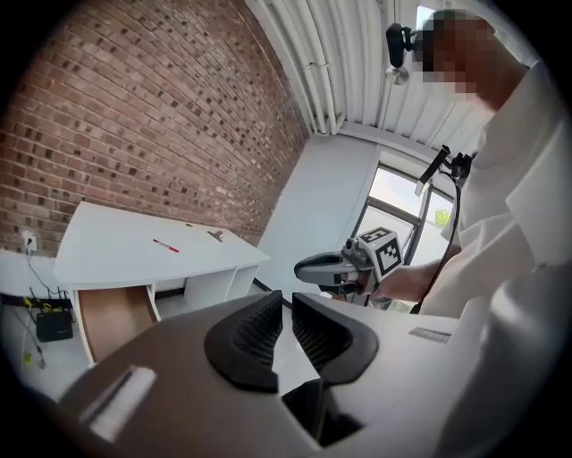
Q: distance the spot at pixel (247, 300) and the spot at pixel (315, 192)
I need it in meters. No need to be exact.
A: Close to 2.0 metres.
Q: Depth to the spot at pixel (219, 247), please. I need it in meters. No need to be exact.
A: That's 0.9 metres.
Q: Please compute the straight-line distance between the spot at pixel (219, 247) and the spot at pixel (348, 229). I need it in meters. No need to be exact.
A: About 1.5 metres.
